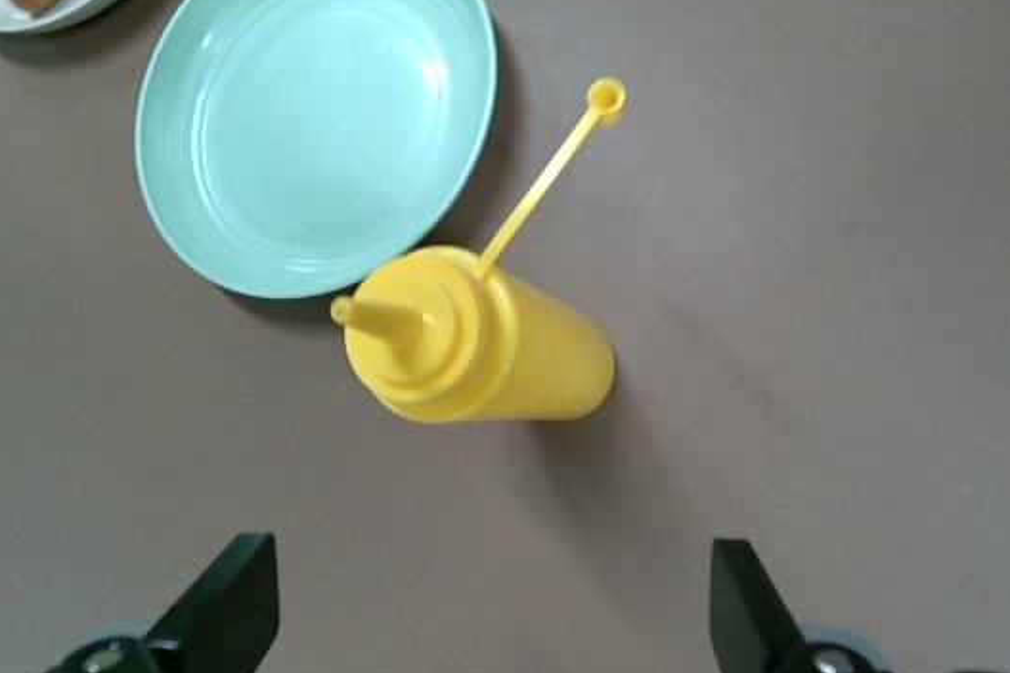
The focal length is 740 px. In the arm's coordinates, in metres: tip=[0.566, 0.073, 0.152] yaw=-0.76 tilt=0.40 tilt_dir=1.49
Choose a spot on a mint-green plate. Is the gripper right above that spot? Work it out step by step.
Mint-green plate: at (318, 102)
Where the gripper would land: (619, 495)
Offset right in the picture ~ -0.149 m
Offset up in the picture ~ 0.195 m
Picture right, in the arm's axes = (cos(yaw), sin(yaw)) = (cos(-0.76), sin(-0.76)) = (0.725, -0.689)
Picture up, in the arm's axes = (-sin(yaw), cos(yaw)) = (0.689, 0.725)
Move = offset right * picture right + offset up * picture up = -0.149 * (0.725, -0.689) + 0.195 * (0.689, 0.725) = (0.026, 0.244) m
New position = tip + move = (0.566, 0.073) + (0.026, 0.244) = (0.592, 0.317) m
Distance to move = sqrt(0.026**2 + 0.244**2) = 0.245 m
Lined up (within 0.02 m)? 0.245 >= 0.02, so no
